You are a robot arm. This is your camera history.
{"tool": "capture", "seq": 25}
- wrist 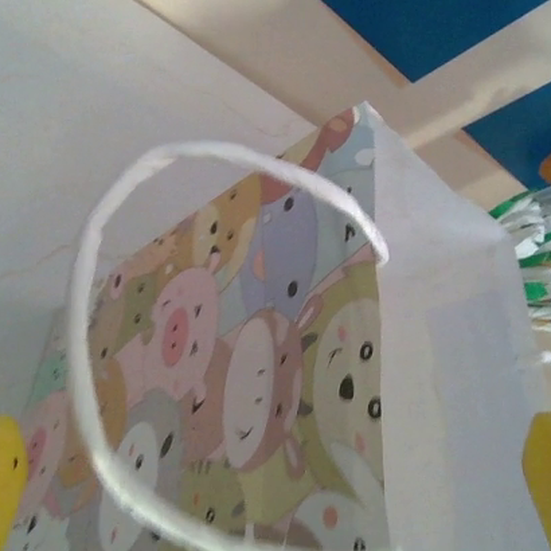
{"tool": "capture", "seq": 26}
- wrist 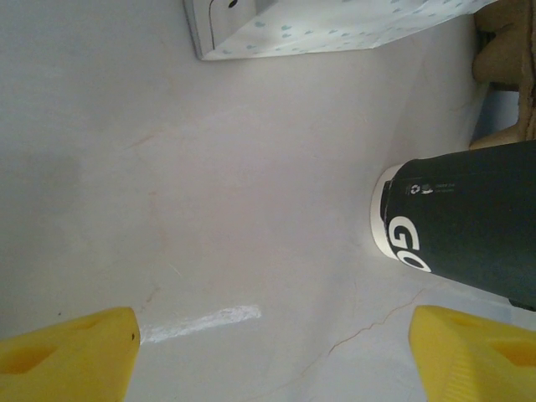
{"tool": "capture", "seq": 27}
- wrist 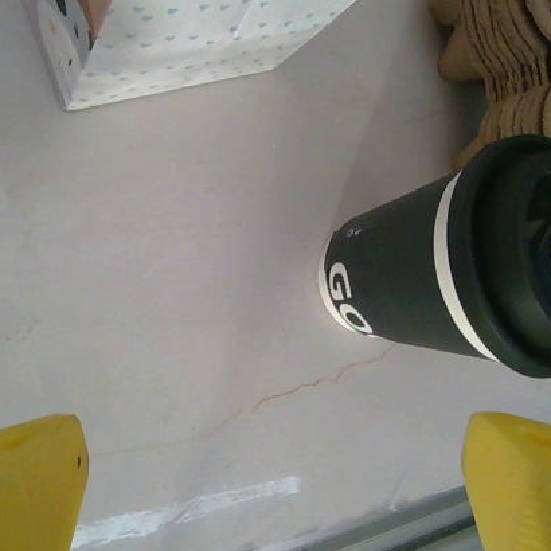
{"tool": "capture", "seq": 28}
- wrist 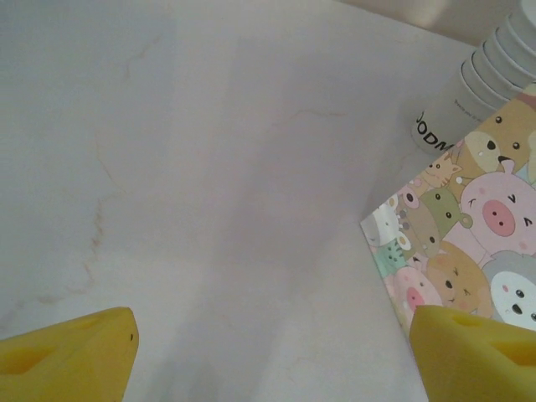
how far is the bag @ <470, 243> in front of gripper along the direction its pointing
14.7cm
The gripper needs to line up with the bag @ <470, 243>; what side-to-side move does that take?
Right 15.5cm
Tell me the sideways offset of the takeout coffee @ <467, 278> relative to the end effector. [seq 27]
Right 6.5cm
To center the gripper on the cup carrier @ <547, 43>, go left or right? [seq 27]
Right
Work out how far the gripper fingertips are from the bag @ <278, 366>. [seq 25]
7.7cm
